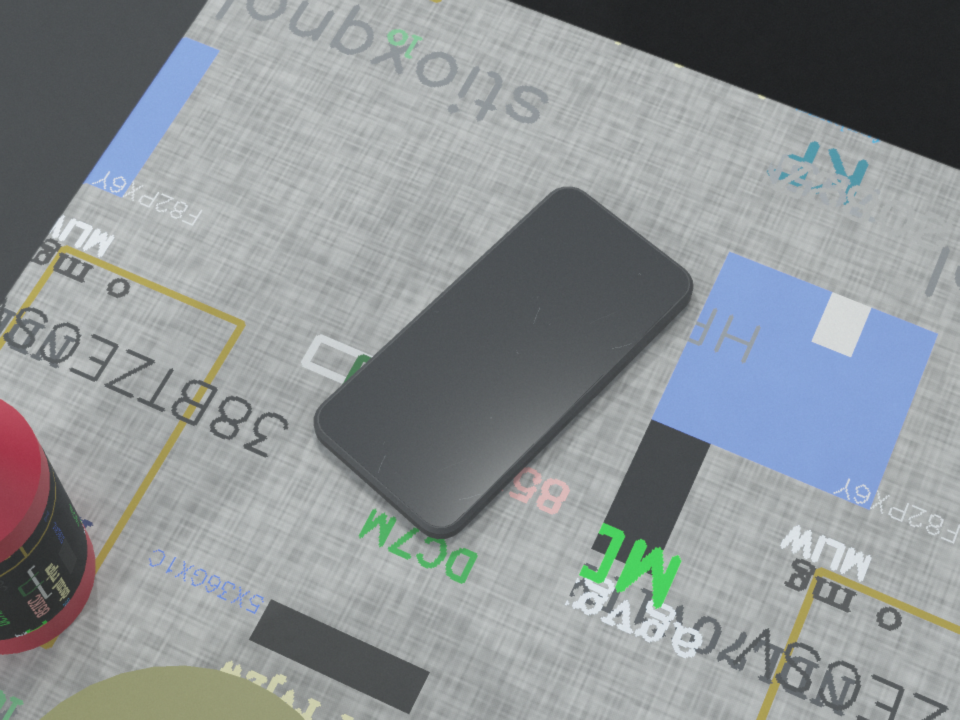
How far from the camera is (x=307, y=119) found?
0.673 meters

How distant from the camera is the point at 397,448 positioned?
1.967 ft

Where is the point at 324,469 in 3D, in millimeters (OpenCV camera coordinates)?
(-55, 39, 604)

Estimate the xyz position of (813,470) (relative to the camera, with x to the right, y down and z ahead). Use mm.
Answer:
(118, 39, 606)

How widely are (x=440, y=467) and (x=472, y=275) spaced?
0.256 feet

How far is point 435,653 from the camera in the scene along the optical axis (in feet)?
1.884

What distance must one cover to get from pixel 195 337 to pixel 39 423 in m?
0.064

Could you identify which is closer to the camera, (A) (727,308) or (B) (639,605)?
(B) (639,605)

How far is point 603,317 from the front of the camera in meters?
0.624

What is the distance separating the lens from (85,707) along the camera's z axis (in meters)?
0.516

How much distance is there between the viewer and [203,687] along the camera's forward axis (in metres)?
0.519

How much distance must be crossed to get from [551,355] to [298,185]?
0.404 ft

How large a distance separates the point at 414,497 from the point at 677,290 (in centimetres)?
12.6

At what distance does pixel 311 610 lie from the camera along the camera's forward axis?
22.86 inches

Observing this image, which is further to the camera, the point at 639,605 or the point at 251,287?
the point at 251,287

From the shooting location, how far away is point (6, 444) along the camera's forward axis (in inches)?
19.76

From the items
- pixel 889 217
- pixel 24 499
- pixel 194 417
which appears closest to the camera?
pixel 24 499

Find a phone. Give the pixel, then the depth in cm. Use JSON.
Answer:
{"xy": [502, 361], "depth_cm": 61.5}
